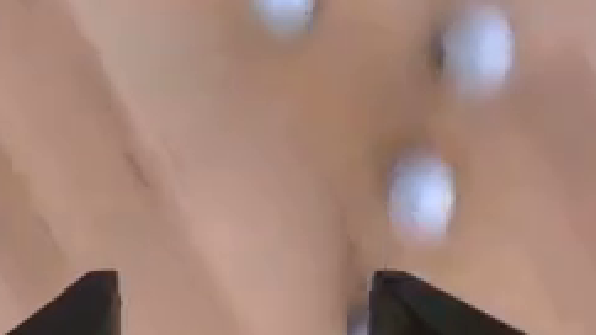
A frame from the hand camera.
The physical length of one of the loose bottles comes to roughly 25 mm.
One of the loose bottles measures 17 mm across.
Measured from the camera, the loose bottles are 215 mm away.
